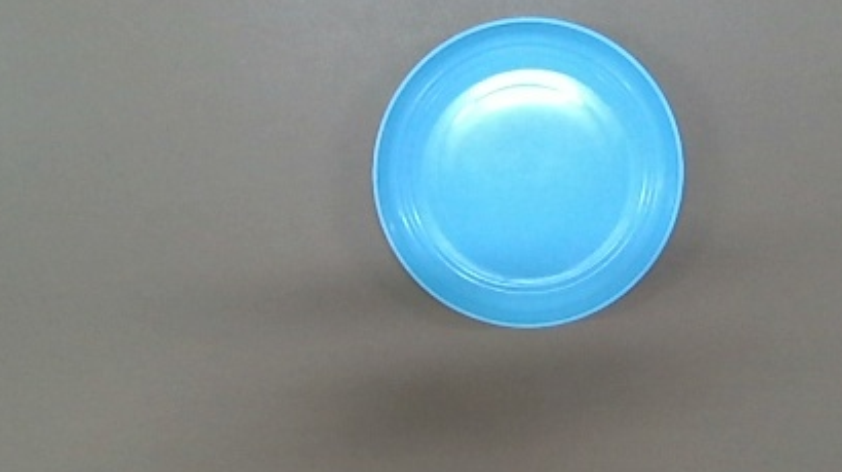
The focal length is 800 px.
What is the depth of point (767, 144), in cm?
52.7
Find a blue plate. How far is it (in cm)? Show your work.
Position in the image: (526, 154)
Edges: (374, 173), (682, 173)
Size in pixels = 682 - 374 = 308 px
Actual size ≈ 19.7 cm
Depth = focal length · actual size / size in pixels = 800 · 19.7 / 308 = 51.2 cm
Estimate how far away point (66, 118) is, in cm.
52.5
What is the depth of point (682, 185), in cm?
50.6
